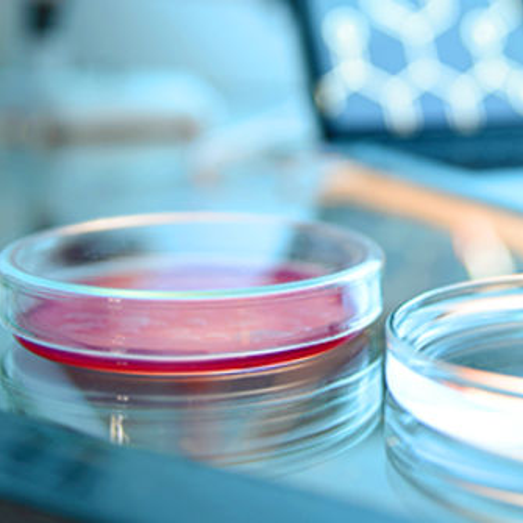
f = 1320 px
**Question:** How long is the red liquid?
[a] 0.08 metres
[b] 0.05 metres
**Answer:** [a] 0.08 metres

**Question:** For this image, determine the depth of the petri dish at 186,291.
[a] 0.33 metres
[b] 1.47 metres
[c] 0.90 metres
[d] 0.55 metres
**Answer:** [a] 0.33 metres

